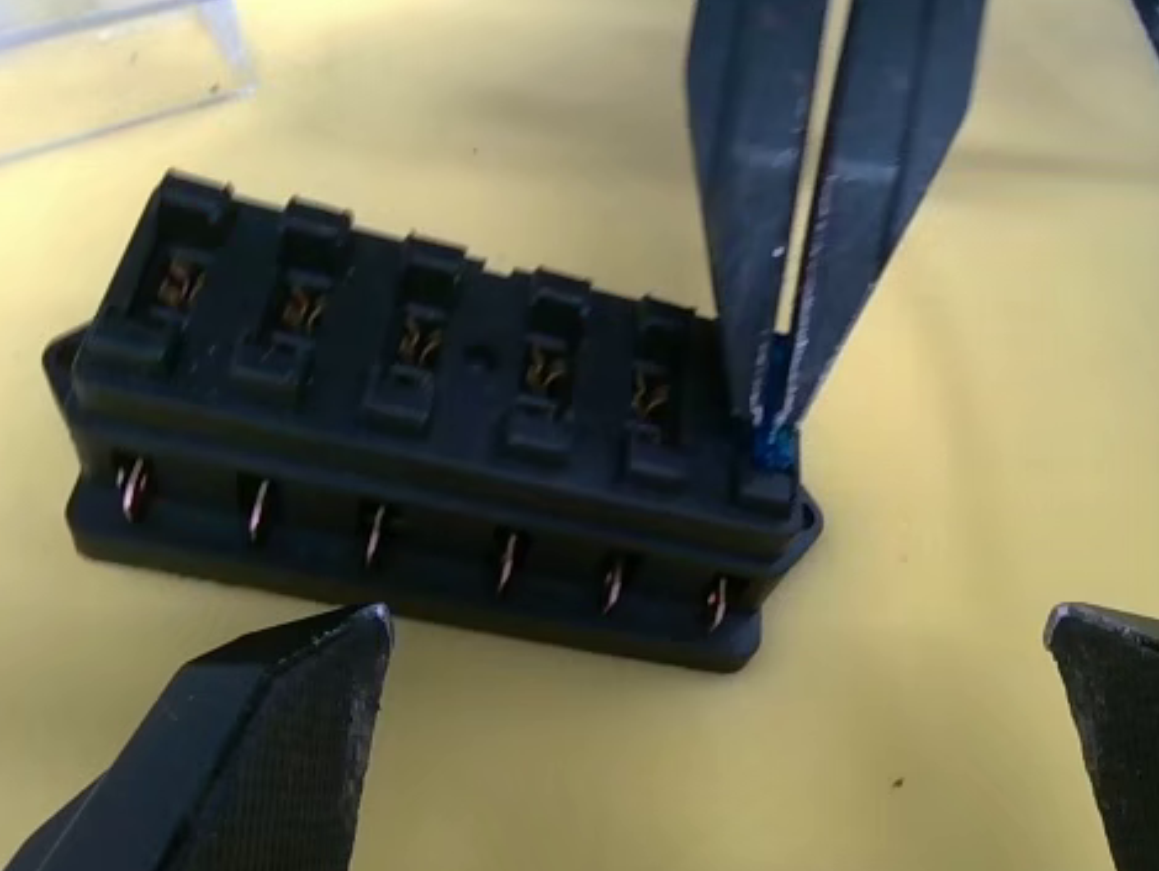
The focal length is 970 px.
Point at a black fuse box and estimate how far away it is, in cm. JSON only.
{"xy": [316, 408], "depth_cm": 11.9}
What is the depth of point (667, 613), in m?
0.131
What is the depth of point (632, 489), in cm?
11.8
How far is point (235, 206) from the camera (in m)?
0.132
